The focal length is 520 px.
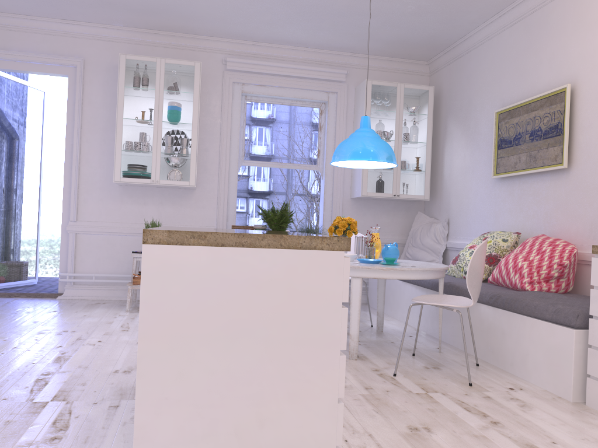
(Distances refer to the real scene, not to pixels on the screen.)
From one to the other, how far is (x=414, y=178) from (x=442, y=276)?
94.4 inches

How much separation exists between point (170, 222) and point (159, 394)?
4.30 meters

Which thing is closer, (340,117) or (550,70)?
(550,70)

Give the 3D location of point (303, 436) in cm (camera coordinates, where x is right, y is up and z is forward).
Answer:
(1, -68, 166)

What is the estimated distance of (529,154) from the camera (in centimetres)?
428

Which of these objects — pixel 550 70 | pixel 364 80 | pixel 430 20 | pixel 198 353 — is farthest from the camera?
pixel 364 80

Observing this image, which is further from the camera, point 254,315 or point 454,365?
point 454,365

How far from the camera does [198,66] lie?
212 inches

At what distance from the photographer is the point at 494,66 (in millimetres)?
4957

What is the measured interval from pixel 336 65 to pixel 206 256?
4.96 metres

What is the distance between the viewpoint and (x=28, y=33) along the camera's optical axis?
214 inches

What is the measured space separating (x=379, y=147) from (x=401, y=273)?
1.17m

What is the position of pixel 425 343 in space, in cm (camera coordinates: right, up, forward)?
(99, -94, 406)

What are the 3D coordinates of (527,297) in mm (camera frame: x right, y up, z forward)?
(1434, -463, 3248)

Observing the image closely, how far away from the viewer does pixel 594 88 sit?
12.1 feet

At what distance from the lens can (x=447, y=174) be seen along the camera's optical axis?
5.79 meters

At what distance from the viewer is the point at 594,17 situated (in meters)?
3.72

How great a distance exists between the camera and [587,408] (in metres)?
2.67

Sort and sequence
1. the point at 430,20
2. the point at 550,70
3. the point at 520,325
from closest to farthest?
the point at 520,325 < the point at 550,70 < the point at 430,20

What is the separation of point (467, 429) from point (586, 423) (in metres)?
0.63

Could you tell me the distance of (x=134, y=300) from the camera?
5.44 m

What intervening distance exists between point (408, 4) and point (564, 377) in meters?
3.43

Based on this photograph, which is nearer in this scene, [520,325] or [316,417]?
[316,417]
